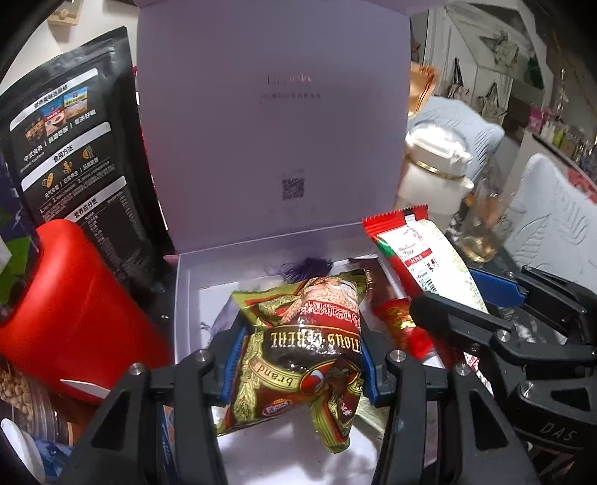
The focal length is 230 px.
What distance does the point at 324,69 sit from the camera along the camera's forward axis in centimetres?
12.7

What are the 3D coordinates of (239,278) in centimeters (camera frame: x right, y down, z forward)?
(-5.9, 2.6, 22.7)

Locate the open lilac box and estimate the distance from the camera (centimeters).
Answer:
(183, 299), 16.6 centimeters

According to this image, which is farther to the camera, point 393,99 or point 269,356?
point 393,99

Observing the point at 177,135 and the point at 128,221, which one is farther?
the point at 128,221

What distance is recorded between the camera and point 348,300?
9.8cm

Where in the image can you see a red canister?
(71,310)

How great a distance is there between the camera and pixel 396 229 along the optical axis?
4.29 inches

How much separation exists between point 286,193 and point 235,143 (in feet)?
0.19

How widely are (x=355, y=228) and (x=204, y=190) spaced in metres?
0.15

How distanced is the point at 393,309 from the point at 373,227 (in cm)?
11.6

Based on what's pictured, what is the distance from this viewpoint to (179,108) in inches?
4.69

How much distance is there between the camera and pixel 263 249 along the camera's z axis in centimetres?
21.2

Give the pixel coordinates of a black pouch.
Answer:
[75,168]

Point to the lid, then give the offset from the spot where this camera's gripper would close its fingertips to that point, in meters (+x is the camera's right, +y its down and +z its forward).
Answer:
[268,123], offset (-0.021, -0.128, 0.015)

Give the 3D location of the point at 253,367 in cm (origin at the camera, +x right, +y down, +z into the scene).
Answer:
(-1.5, 4.0, 7.1)

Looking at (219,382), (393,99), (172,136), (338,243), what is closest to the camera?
(219,382)

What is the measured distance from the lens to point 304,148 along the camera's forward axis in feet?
0.54

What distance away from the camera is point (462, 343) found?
0.07m

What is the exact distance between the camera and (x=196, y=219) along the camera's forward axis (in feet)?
0.57

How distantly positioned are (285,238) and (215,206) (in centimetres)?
7.1
